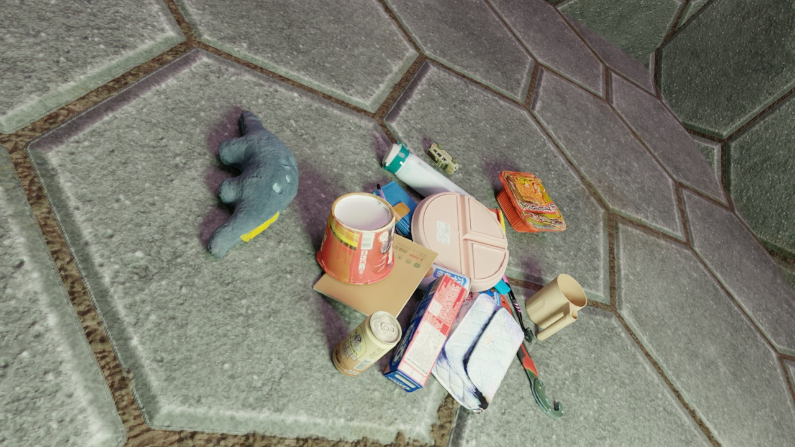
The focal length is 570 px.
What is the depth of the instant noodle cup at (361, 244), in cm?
97.8
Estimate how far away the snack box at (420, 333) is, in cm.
96.6
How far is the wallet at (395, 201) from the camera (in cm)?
118.6
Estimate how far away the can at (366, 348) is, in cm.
86.6
